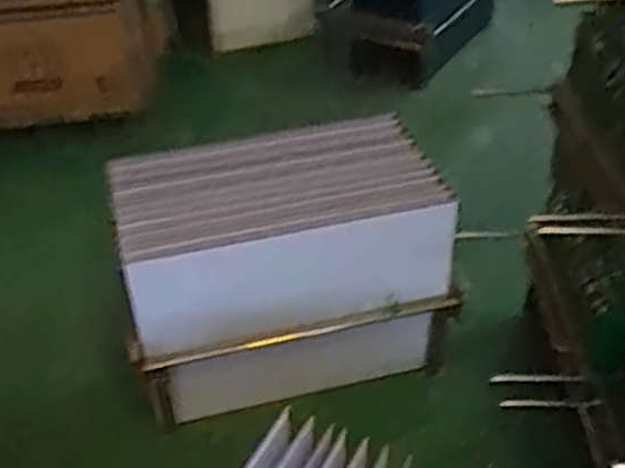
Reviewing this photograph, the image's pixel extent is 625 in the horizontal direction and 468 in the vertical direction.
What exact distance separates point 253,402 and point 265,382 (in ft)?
0.187

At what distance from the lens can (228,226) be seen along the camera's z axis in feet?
4.711

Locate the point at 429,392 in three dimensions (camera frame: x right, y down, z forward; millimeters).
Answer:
(249, 336, 1657)

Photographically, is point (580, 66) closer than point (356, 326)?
Yes

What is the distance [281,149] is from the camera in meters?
1.544

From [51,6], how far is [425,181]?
1728mm

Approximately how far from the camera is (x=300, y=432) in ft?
3.202

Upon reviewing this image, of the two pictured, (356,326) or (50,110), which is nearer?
(356,326)

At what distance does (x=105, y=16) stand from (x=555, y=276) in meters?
1.659

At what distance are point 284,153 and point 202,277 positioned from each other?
1.056 feet

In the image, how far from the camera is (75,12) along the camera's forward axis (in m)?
2.610

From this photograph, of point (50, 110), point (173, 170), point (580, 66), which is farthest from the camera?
point (50, 110)

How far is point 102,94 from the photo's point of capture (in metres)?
2.696

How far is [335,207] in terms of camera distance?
58.86 inches

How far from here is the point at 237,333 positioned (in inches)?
57.50

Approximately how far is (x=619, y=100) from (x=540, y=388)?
48.9 cm

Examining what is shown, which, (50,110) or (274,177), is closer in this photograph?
(274,177)

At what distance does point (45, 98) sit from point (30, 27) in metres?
0.285

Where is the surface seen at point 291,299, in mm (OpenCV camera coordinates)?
(-38, 120, 1429)

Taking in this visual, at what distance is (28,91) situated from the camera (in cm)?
269.4

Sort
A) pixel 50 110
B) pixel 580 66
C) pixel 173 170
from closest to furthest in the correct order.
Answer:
pixel 580 66, pixel 173 170, pixel 50 110

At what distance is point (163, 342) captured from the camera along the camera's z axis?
4.721 ft

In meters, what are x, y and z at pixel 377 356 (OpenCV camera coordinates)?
(0.129, 0.245, 1.557)
